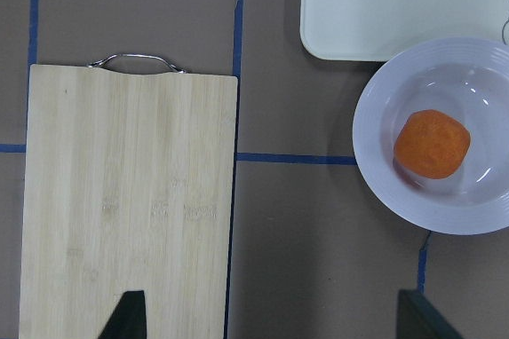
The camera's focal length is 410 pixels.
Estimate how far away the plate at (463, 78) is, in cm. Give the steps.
Actual size ≈ 22.1 cm
Opposite edges: (435, 40), (435, 230)
Size in pixels = 230 − 40 = 190 px
Depth = focal length × actual size / size in pixels = 410 × 22.1 / 190 = 47.7 cm
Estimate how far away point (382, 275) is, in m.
0.51
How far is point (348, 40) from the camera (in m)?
0.49
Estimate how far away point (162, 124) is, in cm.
47.8
